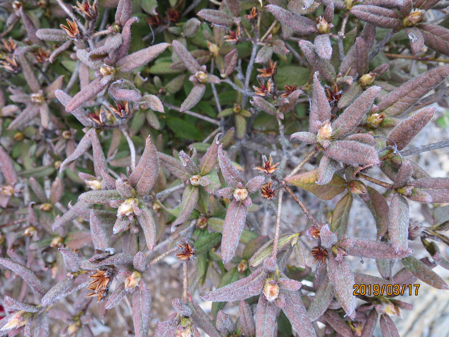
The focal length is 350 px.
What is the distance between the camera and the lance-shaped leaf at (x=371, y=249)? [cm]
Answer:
It's roughly 13.2 cm from the lens.
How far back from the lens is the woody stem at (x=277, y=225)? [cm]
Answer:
I'd estimate 13.5 cm.
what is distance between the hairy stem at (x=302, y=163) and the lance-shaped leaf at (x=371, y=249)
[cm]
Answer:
roughly 4.2 cm
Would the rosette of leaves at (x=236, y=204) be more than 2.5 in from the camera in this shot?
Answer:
Yes.
